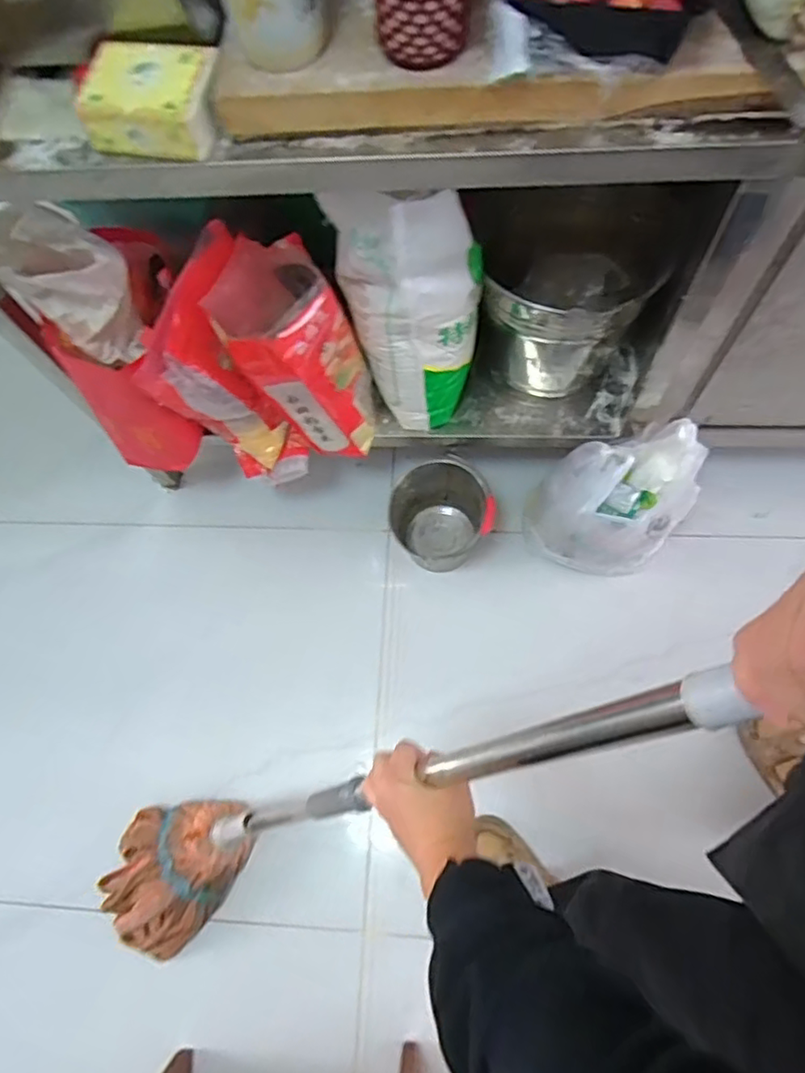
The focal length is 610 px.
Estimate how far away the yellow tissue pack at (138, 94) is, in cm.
61.6
